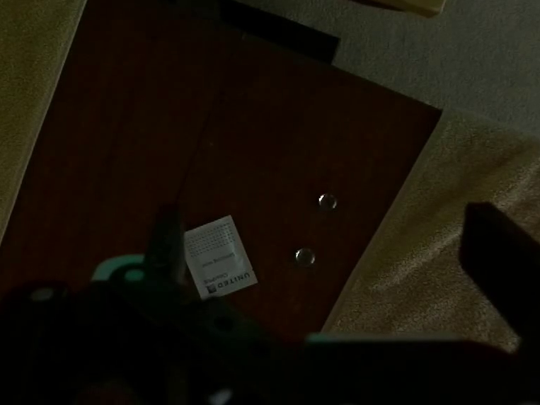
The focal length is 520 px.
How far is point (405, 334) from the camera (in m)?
0.559
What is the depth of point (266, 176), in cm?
55.2
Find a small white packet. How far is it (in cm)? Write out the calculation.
Location: (220, 267)
Opposite edges: (203, 225), (230, 292)
Apparent size = sqrt((230 - 203)^2 + (292 - 225)^2) = 72 px
Real size: about 7.9 cm
Depth = focal length * real size / apparent size = 520 * 7.9 / 72 = 57.1 cm
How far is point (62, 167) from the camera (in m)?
0.557
